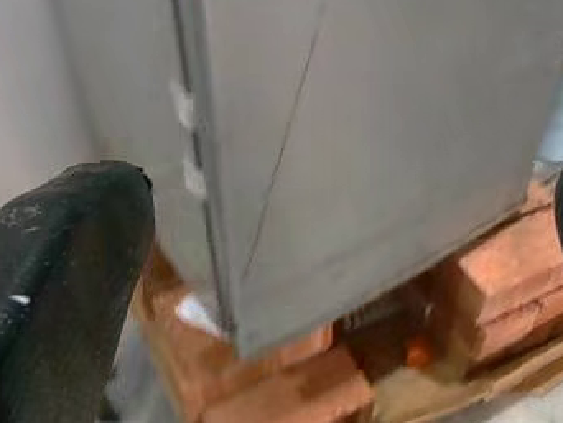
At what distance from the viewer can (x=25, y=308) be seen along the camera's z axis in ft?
0.211

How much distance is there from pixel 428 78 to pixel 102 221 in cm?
56.9

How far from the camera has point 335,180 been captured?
0.625 meters

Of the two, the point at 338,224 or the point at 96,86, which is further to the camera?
the point at 96,86

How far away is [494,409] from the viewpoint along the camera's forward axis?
91.1 centimetres

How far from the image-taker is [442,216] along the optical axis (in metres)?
0.783

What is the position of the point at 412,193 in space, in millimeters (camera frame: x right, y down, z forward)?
(141, -20, 721)

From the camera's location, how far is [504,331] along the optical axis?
0.875 metres

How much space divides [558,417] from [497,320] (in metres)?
0.174

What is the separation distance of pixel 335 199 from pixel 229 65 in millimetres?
204

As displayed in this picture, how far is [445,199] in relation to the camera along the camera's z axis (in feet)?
2.513

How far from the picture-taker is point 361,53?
546 millimetres

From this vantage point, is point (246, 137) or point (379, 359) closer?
point (246, 137)

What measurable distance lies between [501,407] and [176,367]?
1.437 feet

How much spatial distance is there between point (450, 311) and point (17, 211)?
0.869 meters

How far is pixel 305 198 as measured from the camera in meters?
0.619

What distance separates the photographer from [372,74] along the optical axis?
569mm

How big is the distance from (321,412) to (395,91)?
1.459ft

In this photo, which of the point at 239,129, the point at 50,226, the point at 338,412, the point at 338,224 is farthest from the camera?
the point at 338,412

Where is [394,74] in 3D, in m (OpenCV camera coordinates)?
(0.100, -0.121, 0.583)

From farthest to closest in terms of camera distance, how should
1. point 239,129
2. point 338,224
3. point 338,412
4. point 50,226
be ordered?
point 338,412
point 338,224
point 239,129
point 50,226

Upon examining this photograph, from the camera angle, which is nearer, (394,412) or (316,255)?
(316,255)

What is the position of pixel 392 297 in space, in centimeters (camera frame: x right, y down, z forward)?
(16.9, 13.0, 102.6)
